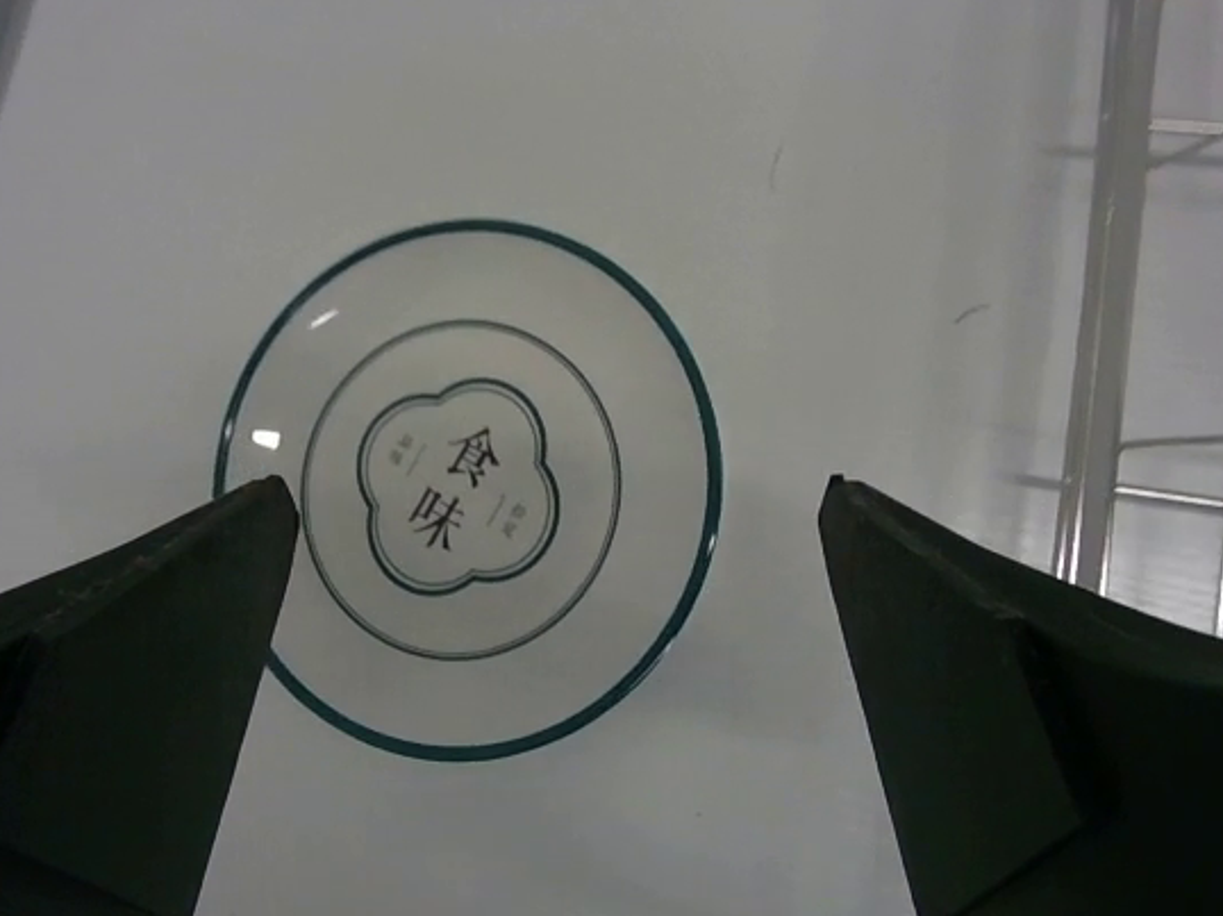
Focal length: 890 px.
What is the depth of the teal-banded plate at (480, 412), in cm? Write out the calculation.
Actual size ≈ 18.8 cm
Opposite edges: (396, 234), (554, 739)
Apparent size = √((554 - 396)² + (739 - 234)²) = 529 px
Depth = focal length × actual size / apparent size = 890 × 18.8 / 529 = 31.6 cm
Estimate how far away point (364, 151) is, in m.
0.353
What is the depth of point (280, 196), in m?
0.358
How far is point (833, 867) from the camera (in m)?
0.268
